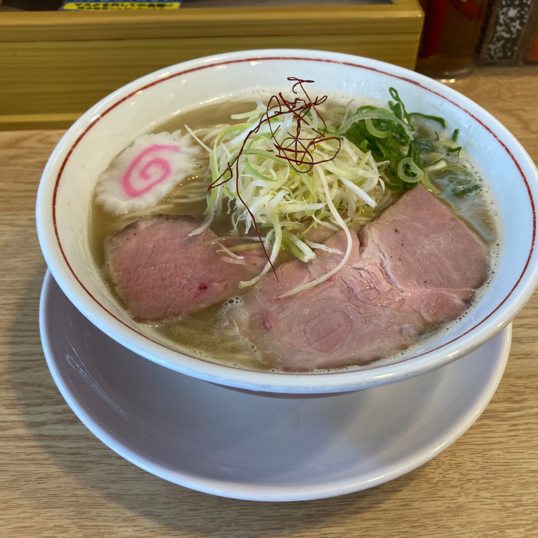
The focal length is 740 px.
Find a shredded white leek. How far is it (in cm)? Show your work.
Pixel: (291, 184)
Edge pixels: (197, 138), (375, 206)
Span in pixels = √((375 - 197)² + (206 - 138)²) = 191 px
Physical span ≈ 9.3 cm
Distance from the camera = focal length · physical span / span in pixels = 740 · 9.3 / 191 = 36.0 cm
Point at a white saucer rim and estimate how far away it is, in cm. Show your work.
Pixel: (271, 489)
Edge pixels: (71, 409), (458, 438)
Span in pixels = √((458 - 71)² + (438 - 409)²) = 388 px
Physical span ≈ 16.1 cm
Distance from the camera = focal length · physical span / span in pixels = 740 · 16.1 / 388 = 30.7 cm
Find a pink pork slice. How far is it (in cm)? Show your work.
Pixel: (370, 290)
Edge pixels: (255, 343), (477, 238)
Span in pixels = √((477 - 255)² + (343 - 238)²) = 246 px
Physical span ≈ 11.2 cm
Distance from the camera = focal length · physical span / span in pixels = 740 · 11.2 / 246 = 33.7 cm
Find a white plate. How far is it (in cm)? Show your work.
Pixel: (259, 425)
Edge pixels: (62, 393), (459, 434)
Span in pixels = √((459 - 62)² + (434 - 393)²) = 399 px
Physical span ≈ 17.6 cm
Distance from the camera = focal length · physical span / span in pixels = 740 · 17.6 / 399 = 32.6 cm
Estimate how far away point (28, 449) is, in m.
0.332
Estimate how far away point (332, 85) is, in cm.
43.2
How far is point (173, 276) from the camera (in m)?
0.350
